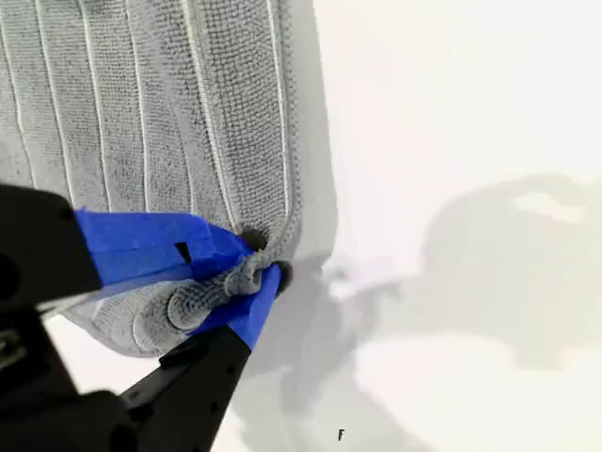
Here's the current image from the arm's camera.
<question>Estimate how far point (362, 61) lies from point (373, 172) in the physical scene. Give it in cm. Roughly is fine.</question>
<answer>3 centimetres.</answer>
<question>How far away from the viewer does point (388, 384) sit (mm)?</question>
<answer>159 millimetres.</answer>
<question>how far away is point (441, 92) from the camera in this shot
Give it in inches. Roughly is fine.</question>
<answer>5 inches.</answer>
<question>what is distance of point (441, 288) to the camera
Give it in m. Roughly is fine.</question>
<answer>0.14 metres.</answer>
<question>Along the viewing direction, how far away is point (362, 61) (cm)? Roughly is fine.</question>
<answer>12 centimetres.</answer>
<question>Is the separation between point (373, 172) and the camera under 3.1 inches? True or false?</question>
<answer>False.</answer>
